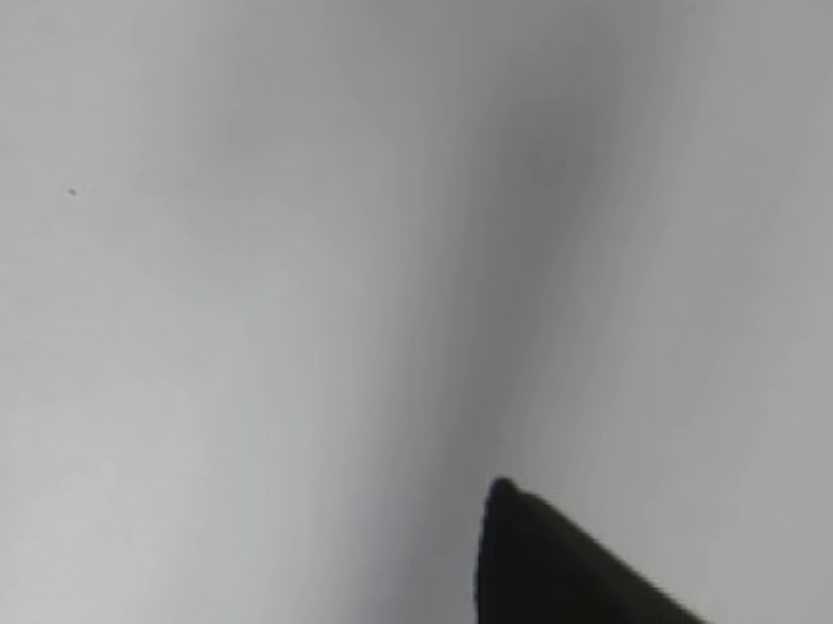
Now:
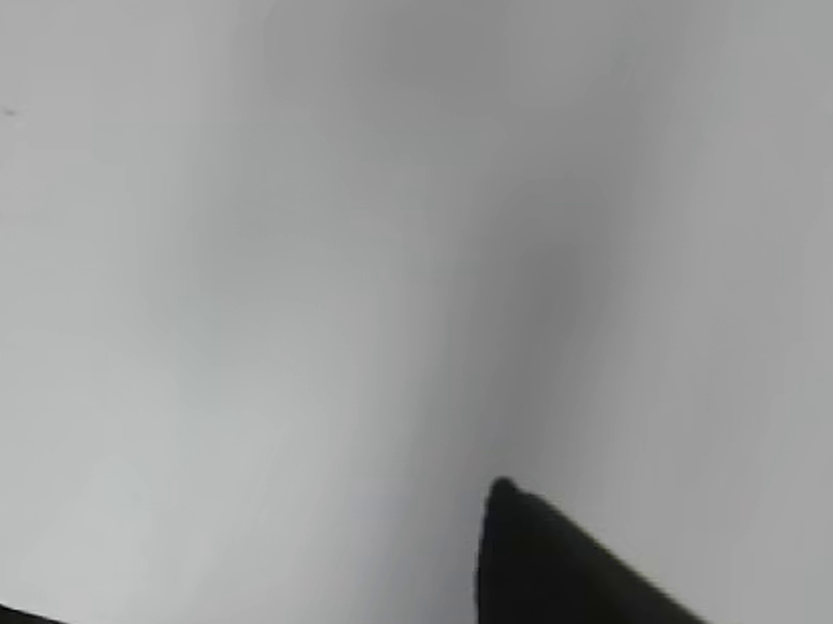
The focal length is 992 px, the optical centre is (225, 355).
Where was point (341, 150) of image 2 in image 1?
[284, 478]
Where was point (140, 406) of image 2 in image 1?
out of view
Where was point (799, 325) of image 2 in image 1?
out of view
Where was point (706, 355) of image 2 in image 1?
out of view
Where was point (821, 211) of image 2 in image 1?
[766, 548]
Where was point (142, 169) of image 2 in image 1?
[82, 493]
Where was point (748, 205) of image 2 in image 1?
[692, 541]
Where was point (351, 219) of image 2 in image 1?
[293, 545]
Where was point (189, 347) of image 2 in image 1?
out of view
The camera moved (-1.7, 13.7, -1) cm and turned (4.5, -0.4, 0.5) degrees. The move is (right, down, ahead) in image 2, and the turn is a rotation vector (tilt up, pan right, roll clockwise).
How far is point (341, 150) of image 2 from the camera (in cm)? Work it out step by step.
In image 1: (284, 478)
Lens distortion: small
Corrected for the turn = (284, 478) rotated by (-4.5, 0.4, -0.5) degrees = (293, 558)
Parallax in y = 558 - 150 = 408 px
Pixels from centre = 558 - 355 = 203 px
Depth = (focal length * move down - pixels from centre * move ahead) / parallax = (992 * 13.7 - 203 * (-1)) / 408 = (13590.4 - (-203)) / 408 = 13793.4 / 408 = 33.8 cm
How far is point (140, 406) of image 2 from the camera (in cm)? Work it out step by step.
In image 1: out of view, so can't triangulate
Depth by eye: about 34.7 cm
